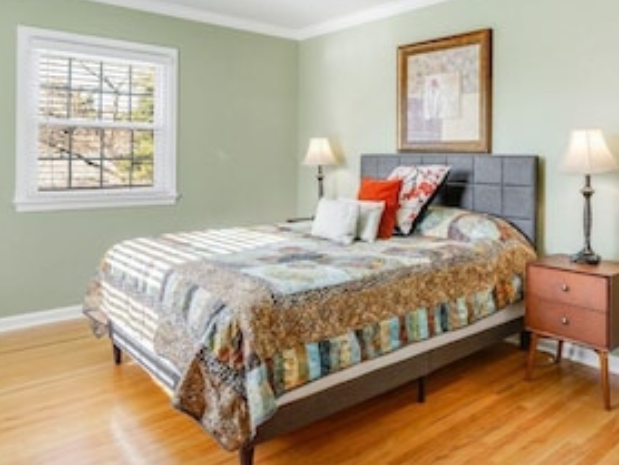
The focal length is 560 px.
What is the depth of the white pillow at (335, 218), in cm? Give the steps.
Opposite edges: (311, 222), (358, 222)
Real size ≈ 28.2 cm
Size in the image = 358 - 311 = 47 px
Depth = focal length · real size / size in the image = 560 · 28.2 / 47 = 336.0 cm
